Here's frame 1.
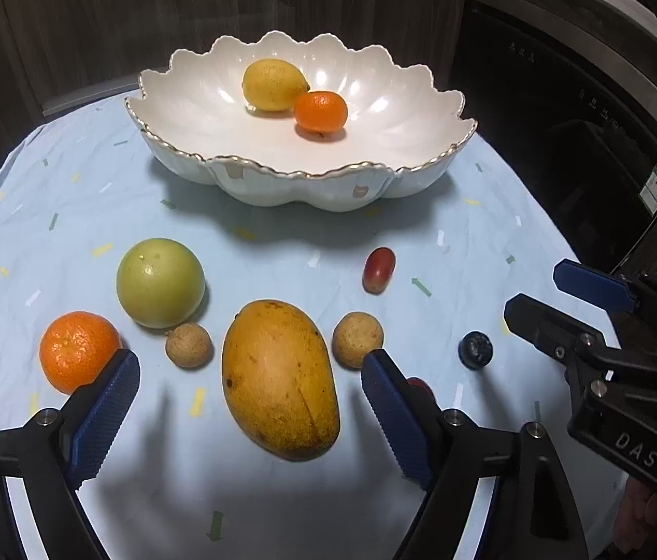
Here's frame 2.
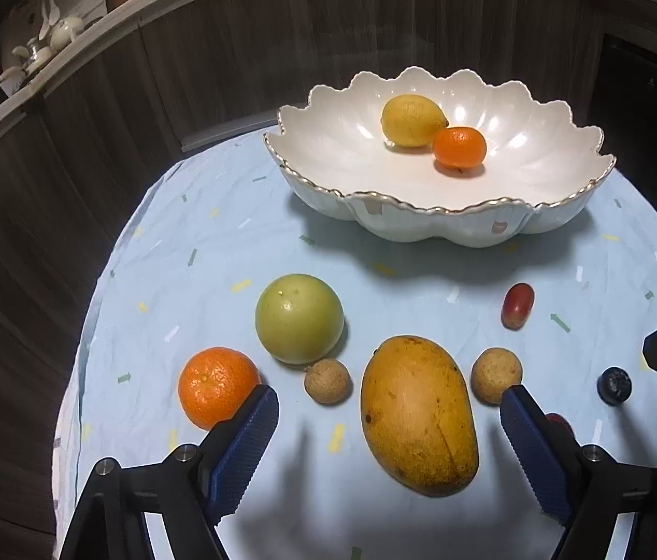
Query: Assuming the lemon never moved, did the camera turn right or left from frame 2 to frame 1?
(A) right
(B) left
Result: A
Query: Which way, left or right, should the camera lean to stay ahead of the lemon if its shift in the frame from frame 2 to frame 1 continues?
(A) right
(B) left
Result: B
